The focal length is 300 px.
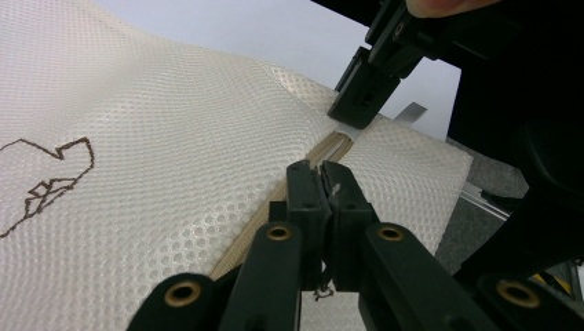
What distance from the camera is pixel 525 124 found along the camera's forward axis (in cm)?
28.7

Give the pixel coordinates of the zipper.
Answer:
(249,233)

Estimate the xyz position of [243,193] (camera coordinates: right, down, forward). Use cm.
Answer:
(-2.5, 1.5, 15.6)

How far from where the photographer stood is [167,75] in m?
0.237

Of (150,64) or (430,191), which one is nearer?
(430,191)

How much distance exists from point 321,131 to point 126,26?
0.728ft

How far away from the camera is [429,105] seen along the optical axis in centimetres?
29.4

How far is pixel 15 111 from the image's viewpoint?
202 mm

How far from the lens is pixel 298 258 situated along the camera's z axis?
6.4cm

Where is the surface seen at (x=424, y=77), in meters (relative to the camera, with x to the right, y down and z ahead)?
(0.141, -0.093, 0.317)

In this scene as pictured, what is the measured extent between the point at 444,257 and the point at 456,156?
92.2 cm

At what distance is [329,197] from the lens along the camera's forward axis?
0.088 m

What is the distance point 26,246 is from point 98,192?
1.59 inches

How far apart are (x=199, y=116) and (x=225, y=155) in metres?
0.047

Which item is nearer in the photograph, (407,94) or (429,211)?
(429,211)

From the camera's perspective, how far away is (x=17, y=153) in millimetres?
183

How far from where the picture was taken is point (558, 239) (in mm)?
321

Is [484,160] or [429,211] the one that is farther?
[484,160]
